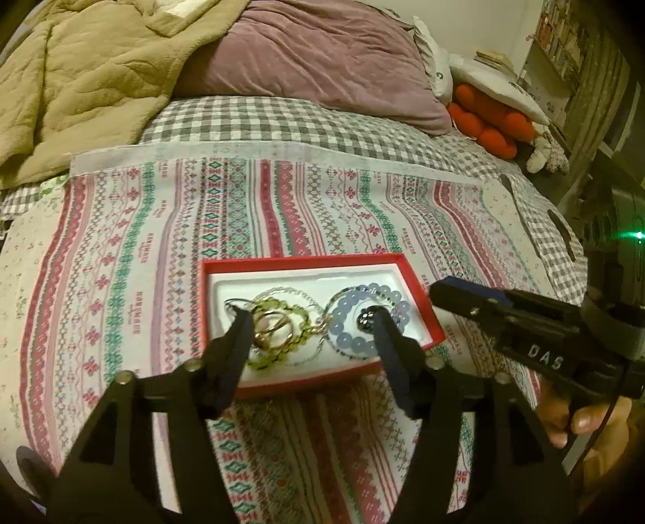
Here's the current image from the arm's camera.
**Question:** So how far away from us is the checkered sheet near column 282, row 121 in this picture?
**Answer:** It's 36.2cm away.

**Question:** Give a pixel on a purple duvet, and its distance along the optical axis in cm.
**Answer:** column 323, row 57, 46.0cm

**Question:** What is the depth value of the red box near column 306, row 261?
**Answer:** The red box near column 306, row 261 sits about 19.3cm away.

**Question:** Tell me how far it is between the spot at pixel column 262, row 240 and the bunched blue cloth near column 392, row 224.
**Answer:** I can't spot any bunched blue cloth.

